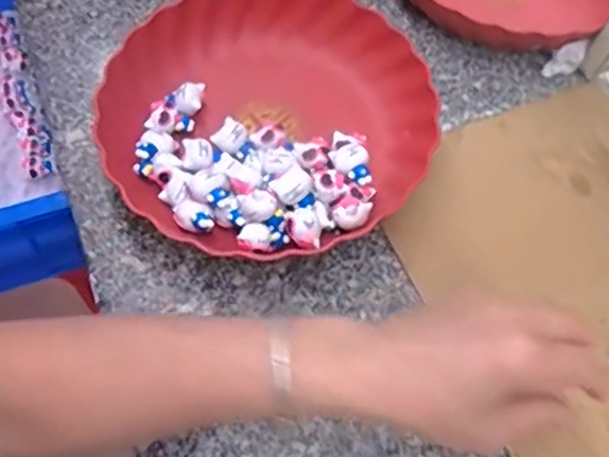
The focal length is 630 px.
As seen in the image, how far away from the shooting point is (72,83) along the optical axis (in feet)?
1.678

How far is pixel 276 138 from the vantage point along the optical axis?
0.469 metres

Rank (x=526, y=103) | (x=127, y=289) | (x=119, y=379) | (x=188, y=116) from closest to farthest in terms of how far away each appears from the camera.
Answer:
(x=119, y=379) → (x=127, y=289) → (x=188, y=116) → (x=526, y=103)

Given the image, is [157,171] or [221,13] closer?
[157,171]

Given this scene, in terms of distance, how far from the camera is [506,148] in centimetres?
50.2

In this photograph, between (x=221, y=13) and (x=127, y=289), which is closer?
(x=127, y=289)

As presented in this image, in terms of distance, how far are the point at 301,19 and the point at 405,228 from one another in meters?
0.197

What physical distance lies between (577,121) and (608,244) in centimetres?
11.2

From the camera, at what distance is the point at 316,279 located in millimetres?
449

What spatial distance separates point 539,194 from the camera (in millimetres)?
489

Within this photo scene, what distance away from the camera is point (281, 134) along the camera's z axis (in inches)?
18.69

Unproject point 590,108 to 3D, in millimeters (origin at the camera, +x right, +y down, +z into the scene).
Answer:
(240, -102, 529)

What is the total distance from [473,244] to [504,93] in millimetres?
153

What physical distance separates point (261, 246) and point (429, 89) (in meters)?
0.174

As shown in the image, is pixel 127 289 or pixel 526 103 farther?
pixel 526 103

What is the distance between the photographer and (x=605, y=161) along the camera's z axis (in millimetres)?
506

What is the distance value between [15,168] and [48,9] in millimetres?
225

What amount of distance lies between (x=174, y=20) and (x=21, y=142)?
1.043ft

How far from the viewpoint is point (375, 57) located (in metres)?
0.496

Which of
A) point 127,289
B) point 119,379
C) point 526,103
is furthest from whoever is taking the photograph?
point 526,103

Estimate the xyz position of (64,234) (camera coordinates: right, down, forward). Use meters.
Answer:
(-0.240, 0.005, 0.629)

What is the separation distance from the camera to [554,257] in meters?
0.469

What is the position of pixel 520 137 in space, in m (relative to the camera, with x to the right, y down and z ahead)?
(0.174, -0.075, 0.509)
